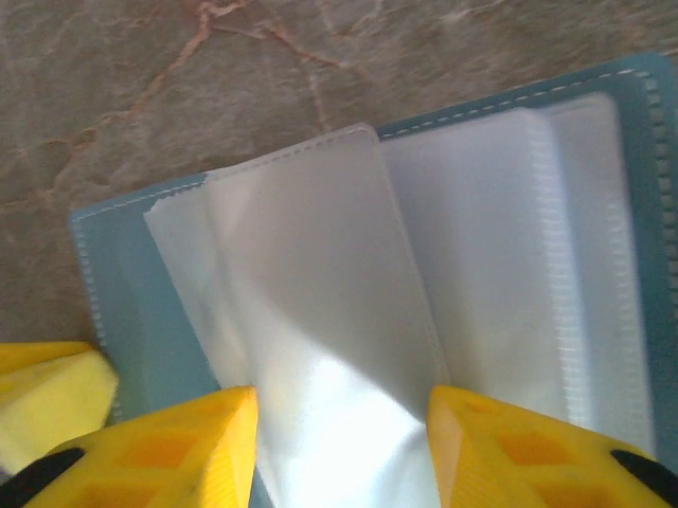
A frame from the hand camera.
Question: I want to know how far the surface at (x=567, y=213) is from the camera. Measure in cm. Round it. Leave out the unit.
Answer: 8

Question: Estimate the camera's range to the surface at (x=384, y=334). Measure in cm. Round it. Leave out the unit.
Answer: 10

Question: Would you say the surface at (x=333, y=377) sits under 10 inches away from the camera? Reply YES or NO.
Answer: YES.

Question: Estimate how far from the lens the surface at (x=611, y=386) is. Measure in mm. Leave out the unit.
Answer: 84

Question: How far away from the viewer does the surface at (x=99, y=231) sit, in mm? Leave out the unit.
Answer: 136

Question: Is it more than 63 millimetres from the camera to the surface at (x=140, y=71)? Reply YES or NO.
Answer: YES.

